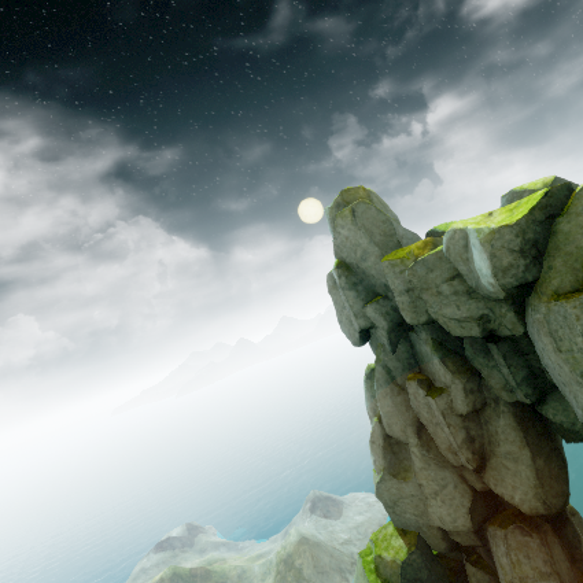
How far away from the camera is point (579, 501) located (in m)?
61.0

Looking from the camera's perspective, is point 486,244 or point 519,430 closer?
point 486,244

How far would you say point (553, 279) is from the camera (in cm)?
936

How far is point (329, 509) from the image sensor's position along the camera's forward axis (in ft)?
193

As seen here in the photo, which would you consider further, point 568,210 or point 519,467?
point 519,467

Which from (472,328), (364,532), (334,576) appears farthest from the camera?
(364,532)

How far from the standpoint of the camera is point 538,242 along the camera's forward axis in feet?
31.7

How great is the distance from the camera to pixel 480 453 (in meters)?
14.5

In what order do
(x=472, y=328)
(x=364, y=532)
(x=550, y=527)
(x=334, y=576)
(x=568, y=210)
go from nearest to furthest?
(x=568, y=210), (x=472, y=328), (x=550, y=527), (x=334, y=576), (x=364, y=532)

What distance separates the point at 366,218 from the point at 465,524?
38.2 ft

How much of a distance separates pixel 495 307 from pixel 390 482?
9530 millimetres

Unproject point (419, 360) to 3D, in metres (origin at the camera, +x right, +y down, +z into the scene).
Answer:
(4.79, 2.50, 16.08)

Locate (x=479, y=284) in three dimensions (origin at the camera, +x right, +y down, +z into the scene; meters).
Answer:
(4.92, -0.20, 11.00)

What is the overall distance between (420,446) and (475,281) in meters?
7.86

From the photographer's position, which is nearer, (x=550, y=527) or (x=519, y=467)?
(x=519, y=467)

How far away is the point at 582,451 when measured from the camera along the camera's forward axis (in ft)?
229

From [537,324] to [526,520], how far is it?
909 centimetres

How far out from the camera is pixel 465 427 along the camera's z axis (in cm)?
1445

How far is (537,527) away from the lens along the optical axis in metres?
14.7

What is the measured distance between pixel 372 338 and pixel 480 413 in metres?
5.06

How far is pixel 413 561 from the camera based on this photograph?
57.6 feet

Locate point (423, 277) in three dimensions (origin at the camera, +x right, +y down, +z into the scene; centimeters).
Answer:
(395, -43, 1269)

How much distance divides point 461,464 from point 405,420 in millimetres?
2403
